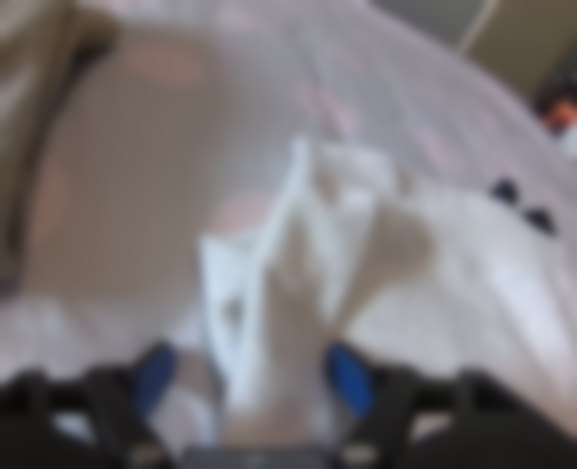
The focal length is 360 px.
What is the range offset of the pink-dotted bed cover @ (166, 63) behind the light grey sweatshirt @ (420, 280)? About 7.3 centimeters
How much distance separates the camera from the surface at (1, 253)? About 11.1 centimeters
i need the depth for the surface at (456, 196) About 25.6 centimeters
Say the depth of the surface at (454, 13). About 144.8 centimeters
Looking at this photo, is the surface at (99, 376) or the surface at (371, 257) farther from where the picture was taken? The surface at (371, 257)
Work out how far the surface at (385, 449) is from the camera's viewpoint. About 6.1 centimeters
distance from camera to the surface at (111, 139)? About 20.1 centimeters
